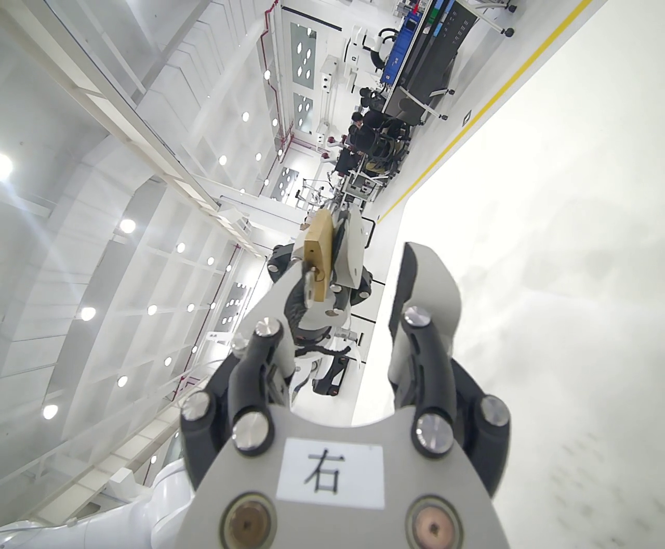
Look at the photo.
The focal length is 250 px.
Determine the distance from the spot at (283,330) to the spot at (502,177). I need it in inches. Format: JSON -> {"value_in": 13.4}
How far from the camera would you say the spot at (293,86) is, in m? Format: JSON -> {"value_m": 5.485}
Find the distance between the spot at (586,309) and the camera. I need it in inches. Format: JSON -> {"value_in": 6.4}
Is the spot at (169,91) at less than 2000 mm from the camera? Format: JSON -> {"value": false}
